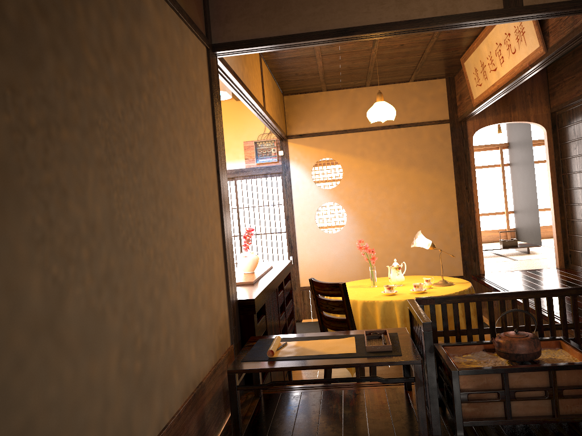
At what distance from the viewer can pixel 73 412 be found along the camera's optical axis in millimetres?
1231

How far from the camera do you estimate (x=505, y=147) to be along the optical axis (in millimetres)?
10583

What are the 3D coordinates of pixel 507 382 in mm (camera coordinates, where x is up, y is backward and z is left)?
(-757, -2128, -913)

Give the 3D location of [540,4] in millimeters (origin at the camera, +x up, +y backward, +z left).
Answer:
(1085, -2750, -1364)

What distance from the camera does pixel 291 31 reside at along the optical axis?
2901 millimetres

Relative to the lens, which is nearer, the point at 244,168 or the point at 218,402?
the point at 218,402

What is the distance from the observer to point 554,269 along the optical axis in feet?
21.2

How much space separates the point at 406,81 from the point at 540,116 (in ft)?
5.78

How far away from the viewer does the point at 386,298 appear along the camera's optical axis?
413 centimetres

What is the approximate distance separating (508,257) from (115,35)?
25.1 feet

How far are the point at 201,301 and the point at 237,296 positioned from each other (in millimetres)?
837

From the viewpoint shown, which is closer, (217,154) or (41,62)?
(41,62)

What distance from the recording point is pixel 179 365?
199cm

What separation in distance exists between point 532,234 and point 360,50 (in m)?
6.32

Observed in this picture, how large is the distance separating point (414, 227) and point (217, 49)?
4395 mm

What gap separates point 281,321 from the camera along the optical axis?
13.8 feet

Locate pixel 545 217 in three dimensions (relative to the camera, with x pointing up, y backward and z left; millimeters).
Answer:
(-414, -14592, -7383)

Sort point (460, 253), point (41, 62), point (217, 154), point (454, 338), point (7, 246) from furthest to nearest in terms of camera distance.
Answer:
point (460, 253)
point (454, 338)
point (217, 154)
point (41, 62)
point (7, 246)

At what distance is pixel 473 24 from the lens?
286cm

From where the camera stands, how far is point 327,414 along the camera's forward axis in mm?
2536

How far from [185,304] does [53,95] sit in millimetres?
1120

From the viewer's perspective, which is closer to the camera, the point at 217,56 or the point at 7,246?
the point at 7,246

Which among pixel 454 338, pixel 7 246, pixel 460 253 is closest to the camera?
pixel 7 246
